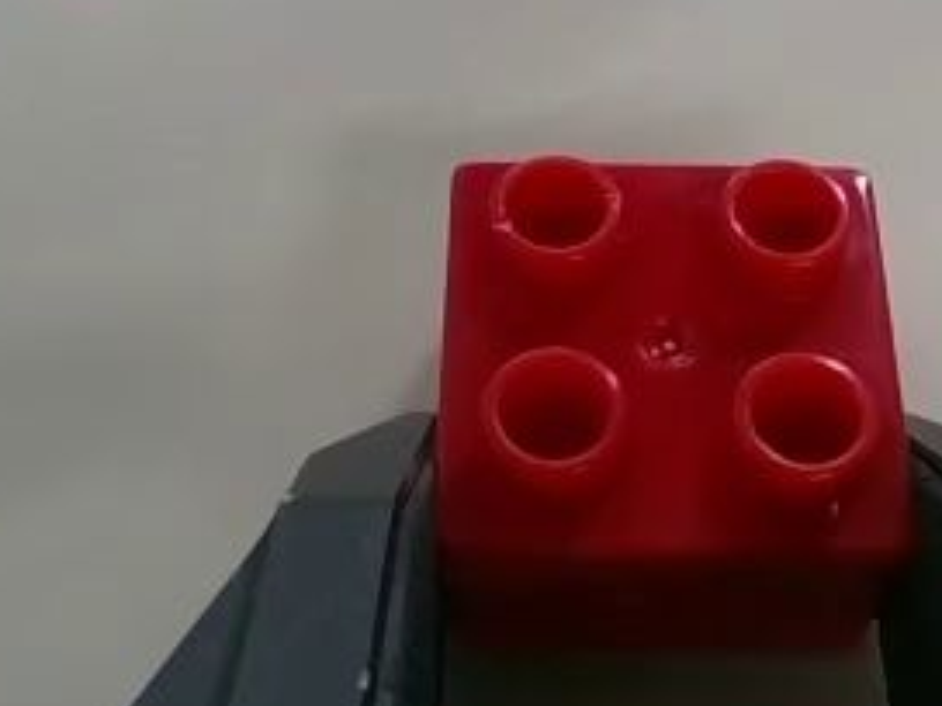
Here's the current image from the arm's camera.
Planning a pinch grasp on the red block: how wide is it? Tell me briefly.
A grasp on the red block requires a jaw opening of about 2.9 cm.
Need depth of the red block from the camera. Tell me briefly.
The camera sees the red block at a depth of 8.4 cm.
